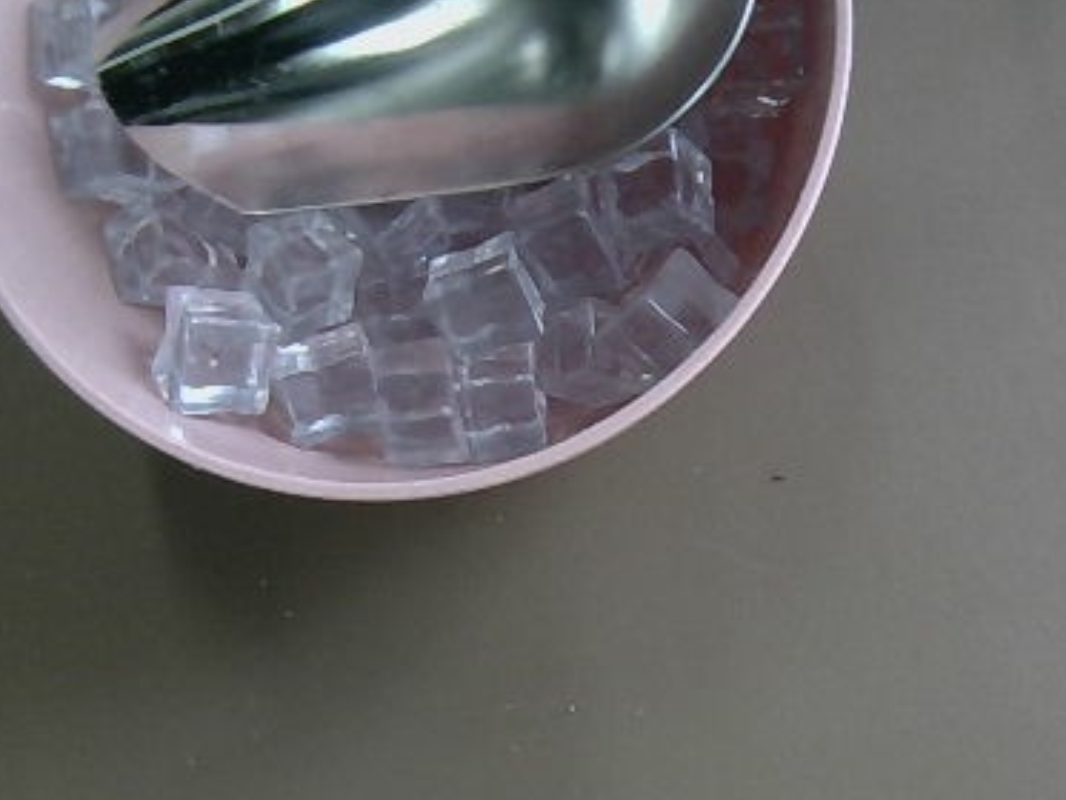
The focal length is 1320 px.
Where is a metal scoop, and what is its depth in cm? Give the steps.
Position in the image: (432, 12)
Endpoints: (98, 61), (724, 61)
Size in the image = 724 - 98 = 626 px
Actual size: about 13.8 cm
Depth = focal length * actual size / size in the image = 1320 * 13.8 / 626 = 29.1 cm
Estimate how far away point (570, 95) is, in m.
0.280
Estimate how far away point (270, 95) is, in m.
0.285
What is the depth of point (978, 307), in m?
0.362
